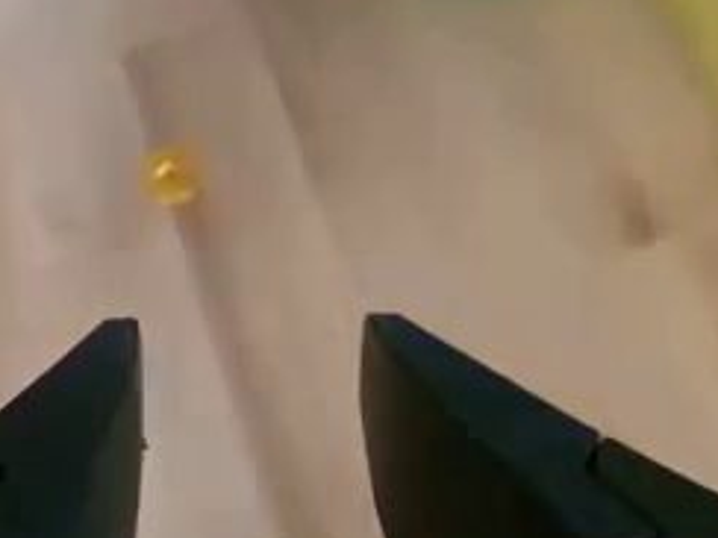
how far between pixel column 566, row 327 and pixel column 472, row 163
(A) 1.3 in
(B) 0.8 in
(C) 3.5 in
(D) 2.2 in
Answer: (D)
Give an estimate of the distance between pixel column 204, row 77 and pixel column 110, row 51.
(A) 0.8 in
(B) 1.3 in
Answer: (B)
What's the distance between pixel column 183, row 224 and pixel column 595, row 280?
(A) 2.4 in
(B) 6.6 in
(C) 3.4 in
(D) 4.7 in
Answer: (D)
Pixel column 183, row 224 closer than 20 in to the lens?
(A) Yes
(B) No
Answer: (A)
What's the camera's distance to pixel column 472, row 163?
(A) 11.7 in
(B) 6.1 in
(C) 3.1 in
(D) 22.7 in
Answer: (A)
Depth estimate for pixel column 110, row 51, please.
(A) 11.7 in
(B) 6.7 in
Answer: (A)
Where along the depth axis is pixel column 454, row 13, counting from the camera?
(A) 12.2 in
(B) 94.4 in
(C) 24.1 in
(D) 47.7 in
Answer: (A)
